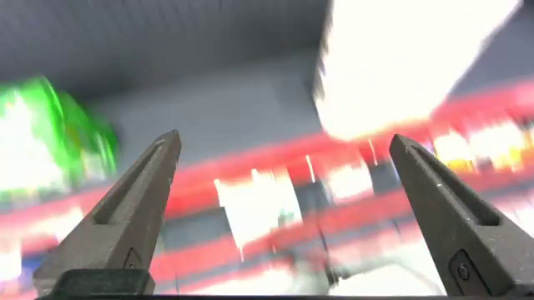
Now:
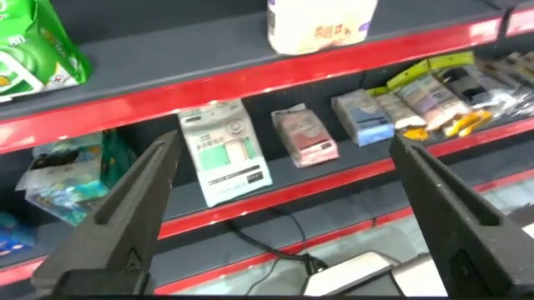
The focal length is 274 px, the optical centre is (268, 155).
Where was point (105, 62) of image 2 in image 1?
[135, 141]
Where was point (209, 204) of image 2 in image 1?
[238, 243]
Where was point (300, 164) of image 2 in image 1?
[331, 198]
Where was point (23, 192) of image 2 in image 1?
hidden
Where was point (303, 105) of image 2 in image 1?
hidden
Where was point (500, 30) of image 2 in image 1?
out of view
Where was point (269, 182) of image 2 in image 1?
[299, 218]
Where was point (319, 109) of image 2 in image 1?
hidden
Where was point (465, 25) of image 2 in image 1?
out of view
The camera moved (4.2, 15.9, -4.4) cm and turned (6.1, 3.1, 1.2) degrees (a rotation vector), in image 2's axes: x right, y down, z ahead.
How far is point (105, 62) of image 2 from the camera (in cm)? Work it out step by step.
Match in image 1: (135, 141)
Lens distortion: small
Corrected for the turn = (135, 141) rotated by (-6.1, -3.1, -1.2) degrees = (116, 173)
Shift in y = 173 − 62 = 111 px
Pixels from centre = 173 − 155 = 18 px
Depth = (focal length × move down − pixels from centre × move ahead) ÷ shift = (274 × 15.9 − 18 × (-4.4)) ÷ 111 = (4356.6 − (-79.2)) ÷ 111 = 4435.8 ÷ 111 = 40.0 cm
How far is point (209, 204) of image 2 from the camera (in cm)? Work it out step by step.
Match in image 1: (238, 243)
Lens distortion: small
Corrected for the turn = (238, 243) rotated by (-6.1, -3.1, -1.2) degrees = (224, 278)
Shift in y = 278 − 204 = 74 px
Pixels from centre = 278 − 155 = 123 px
Depth = (focal length × move down − pixels from centre × move ahead) ÷ shift = (274 × 15.9 − 123 × (-4.4)) ÷ 74 = (4356.6 − (-541.2)) ÷ 74 = 4897.8 ÷ 74 = 66.2 cm
